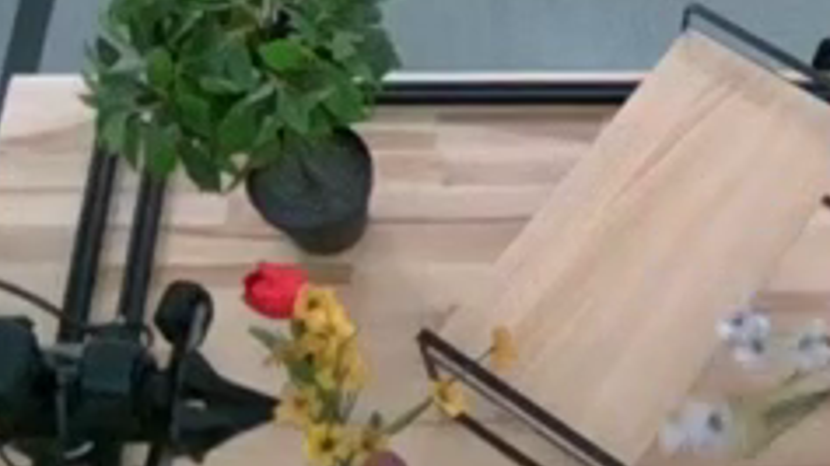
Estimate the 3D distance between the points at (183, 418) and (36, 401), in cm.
10.3
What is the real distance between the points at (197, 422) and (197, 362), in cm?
4.8
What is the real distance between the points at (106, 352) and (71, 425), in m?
0.086
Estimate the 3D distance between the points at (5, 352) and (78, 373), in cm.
8.2
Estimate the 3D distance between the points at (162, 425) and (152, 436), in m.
0.010
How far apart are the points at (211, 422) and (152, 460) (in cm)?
5.2
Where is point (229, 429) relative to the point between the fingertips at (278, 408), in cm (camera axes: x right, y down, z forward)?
-3.8, 1.7, 0.5
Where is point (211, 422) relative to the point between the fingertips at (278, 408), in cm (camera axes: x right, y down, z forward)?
-4.5, 0.8, -1.6
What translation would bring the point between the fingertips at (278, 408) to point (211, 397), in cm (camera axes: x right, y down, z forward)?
-5.2, -0.7, 0.5
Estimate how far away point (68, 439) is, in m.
0.835
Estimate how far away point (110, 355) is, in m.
0.778
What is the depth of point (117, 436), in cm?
82.7
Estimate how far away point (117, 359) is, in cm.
77.9
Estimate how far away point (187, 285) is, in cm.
85.8
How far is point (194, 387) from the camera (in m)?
0.826
